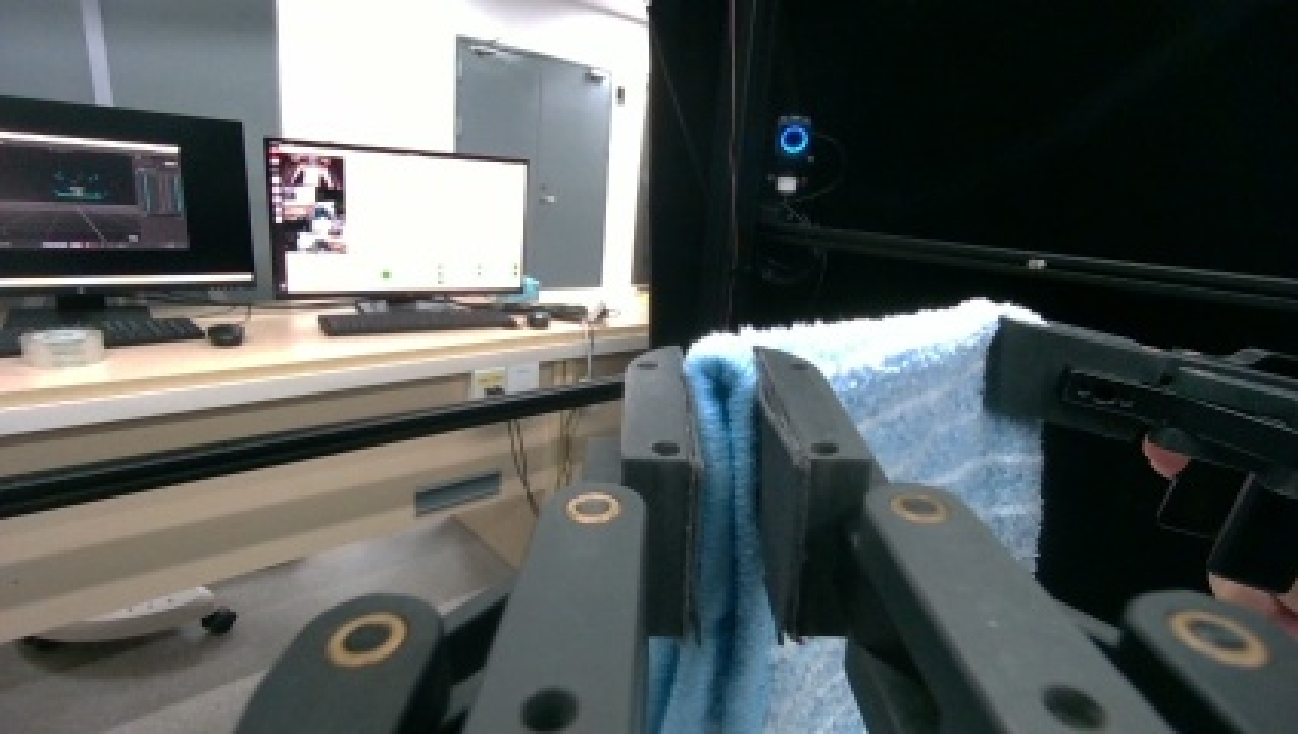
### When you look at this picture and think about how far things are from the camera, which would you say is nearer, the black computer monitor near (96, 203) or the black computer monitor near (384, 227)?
The black computer monitor near (96, 203) is nearer the lens.

